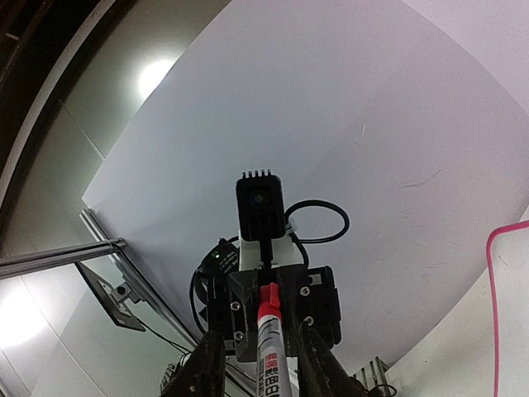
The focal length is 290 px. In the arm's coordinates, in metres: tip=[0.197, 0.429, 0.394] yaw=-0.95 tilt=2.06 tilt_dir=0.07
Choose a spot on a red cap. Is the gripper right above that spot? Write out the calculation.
Red cap: pixel (269, 293)
Where the gripper would land: (265, 341)
Gap right in the picture ~ 0.013 m
Gap up in the picture ~ 0.045 m
Picture right, in the arm's axes = (cos(yaw), sin(yaw)) = (cos(-0.95), sin(-0.95)) = (0.582, -0.813)
Picture up, in the arm's axes = (-sin(yaw), cos(yaw)) = (0.813, 0.582)
Move = gap right * picture right + gap up * picture up = 0.013 * (0.582, -0.813) + 0.045 * (0.813, 0.582) = (0.044, 0.016) m
New position = tip + move = (0.197, 0.429) + (0.044, 0.016) = (0.241, 0.445) m
Length of the move = sqrt(0.044**2 + 0.016**2) = 0.047 m
Lined up (within 0.02 m)? 0.047 >= 0.02, so no
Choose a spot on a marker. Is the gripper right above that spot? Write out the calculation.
Marker: pixel (273, 368)
Where the gripper would land: (265, 341)
Gap right in the picture ~ -0.002 m
Gap up in the picture ~ -0.016 m
Picture right, in the arm's axes = (cos(yaw), sin(yaw)) = (cos(-0.95), sin(-0.95)) = (0.582, -0.813)
Picture up, in the arm's axes = (-sin(yaw), cos(yaw)) = (0.813, 0.582)
Move = gap right * picture right + gap up * picture up = -0.002 * (0.582, -0.813) + (-0.016) * (0.813, 0.582) = (-0.014, -0.008) m
New position = tip + move = (0.197, 0.429) + (-0.014, -0.008) = (0.183, 0.421) m
Length of the move = sqrt((-0.014)**2 + (-0.008)**2) = 0.016 m
Lined up (within 0.02 m)? 0.016 < 0.02, so yes
